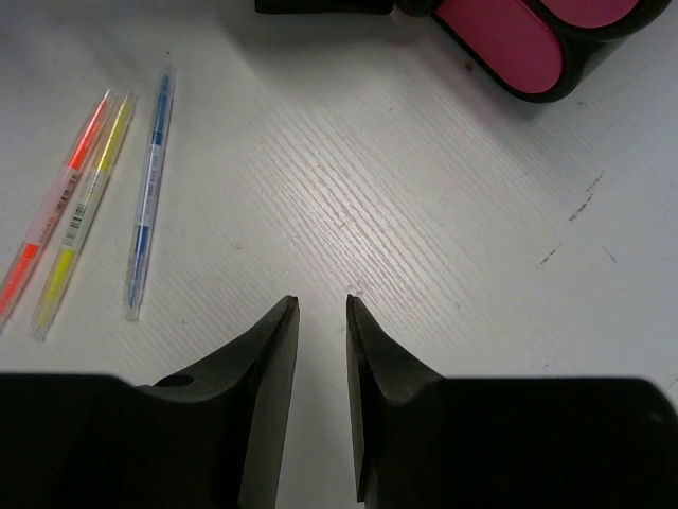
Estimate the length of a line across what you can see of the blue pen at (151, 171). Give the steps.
True size ≈ 15.4 cm
Opposite edges: (129, 320), (168, 68)
Size in the image = √((168 - 129)² + (320 - 68)²) = 255 px
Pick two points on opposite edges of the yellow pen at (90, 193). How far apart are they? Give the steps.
True size ≈ 15.4 cm
Opposite edges: (36, 338), (129, 92)
Size in the image = √((129 - 36)² + (338 - 92)²) = 263 px
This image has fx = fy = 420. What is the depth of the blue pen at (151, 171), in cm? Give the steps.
Distance from the camera = focal length · true size / size in the image = 420 · 15.4 / 255 = 25.4 cm
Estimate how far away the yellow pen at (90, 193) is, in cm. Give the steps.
Distance from the camera = focal length · true size / size in the image = 420 · 15.4 / 263 = 24.6 cm
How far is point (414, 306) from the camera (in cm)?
24.1
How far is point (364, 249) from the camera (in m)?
0.244
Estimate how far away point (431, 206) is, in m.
0.248
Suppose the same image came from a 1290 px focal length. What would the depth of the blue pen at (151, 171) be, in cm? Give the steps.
Distance from the camera = focal length · true size / size in the image = 1290 · 15.4 / 255 = 77.9 cm
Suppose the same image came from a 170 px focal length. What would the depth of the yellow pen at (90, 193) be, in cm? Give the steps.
Distance from the camera = focal length · true size / size in the image = 170 · 15.4 / 263 = 10.0 cm
